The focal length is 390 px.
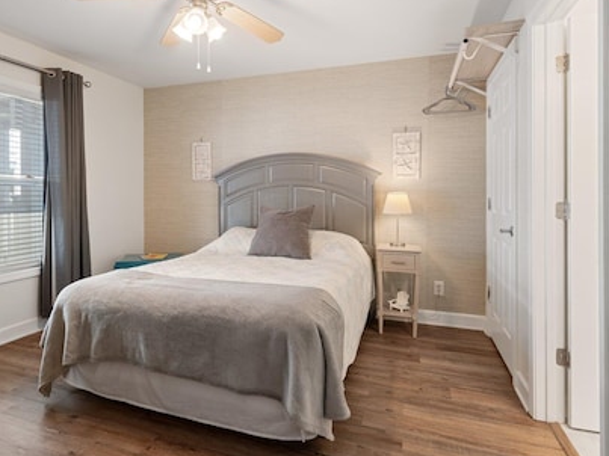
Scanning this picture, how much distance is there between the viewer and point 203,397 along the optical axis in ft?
6.12

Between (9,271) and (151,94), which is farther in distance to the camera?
(151,94)

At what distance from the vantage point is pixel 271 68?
3789mm

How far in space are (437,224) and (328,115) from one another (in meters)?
1.45

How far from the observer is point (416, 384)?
2530mm

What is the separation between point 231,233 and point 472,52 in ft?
7.87

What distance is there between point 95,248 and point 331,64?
9.81 ft

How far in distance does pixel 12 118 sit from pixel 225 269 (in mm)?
2224

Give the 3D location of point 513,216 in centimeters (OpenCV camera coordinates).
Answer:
(122, -8, 246)

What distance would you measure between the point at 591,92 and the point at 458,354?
192cm

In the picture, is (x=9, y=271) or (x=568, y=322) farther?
(x=9, y=271)

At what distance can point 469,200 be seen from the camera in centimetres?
356

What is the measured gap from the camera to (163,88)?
4.30 m

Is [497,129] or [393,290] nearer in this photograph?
[497,129]

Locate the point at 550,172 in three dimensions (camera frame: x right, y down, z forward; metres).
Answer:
(1.20, -0.28, 2.06)

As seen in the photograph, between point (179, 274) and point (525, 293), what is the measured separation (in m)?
2.05

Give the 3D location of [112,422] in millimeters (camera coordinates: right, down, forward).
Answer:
(-1012, 1010, 1951)

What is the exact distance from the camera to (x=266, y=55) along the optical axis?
3.42m

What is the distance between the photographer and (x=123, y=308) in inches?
75.7

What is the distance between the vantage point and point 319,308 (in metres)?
1.87

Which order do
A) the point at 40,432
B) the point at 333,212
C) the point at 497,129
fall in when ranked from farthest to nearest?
the point at 333,212, the point at 497,129, the point at 40,432

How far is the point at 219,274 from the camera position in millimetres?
2540

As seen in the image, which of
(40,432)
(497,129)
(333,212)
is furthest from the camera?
(333,212)
